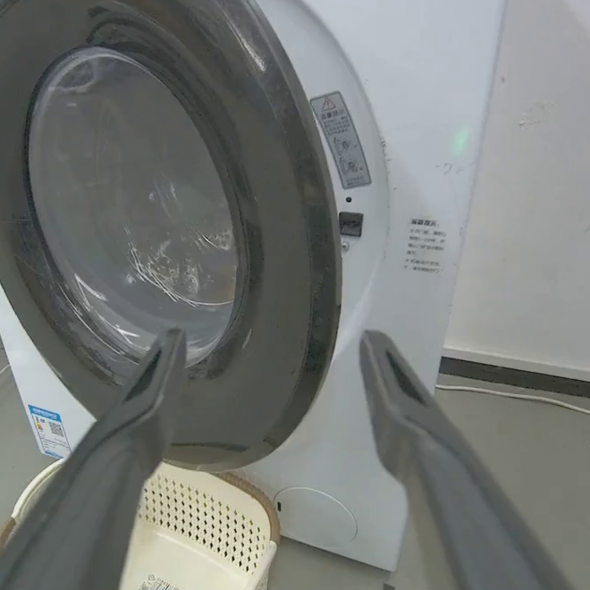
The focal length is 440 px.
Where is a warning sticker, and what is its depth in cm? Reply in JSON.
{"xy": [341, 139], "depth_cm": 37.7}
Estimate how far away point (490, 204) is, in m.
0.825
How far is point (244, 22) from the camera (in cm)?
21.8
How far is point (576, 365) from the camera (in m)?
0.884
